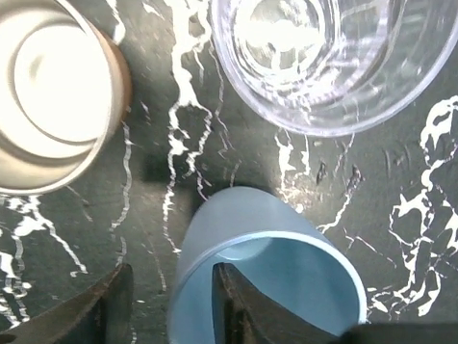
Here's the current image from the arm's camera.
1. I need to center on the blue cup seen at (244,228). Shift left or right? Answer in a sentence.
To center on the blue cup seen at (244,228), the arm must translate right.
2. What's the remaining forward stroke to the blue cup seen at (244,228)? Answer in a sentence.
In the gripper's forward direction, the gap from the tips to the blue cup seen at (244,228) measures 0.007 metres.
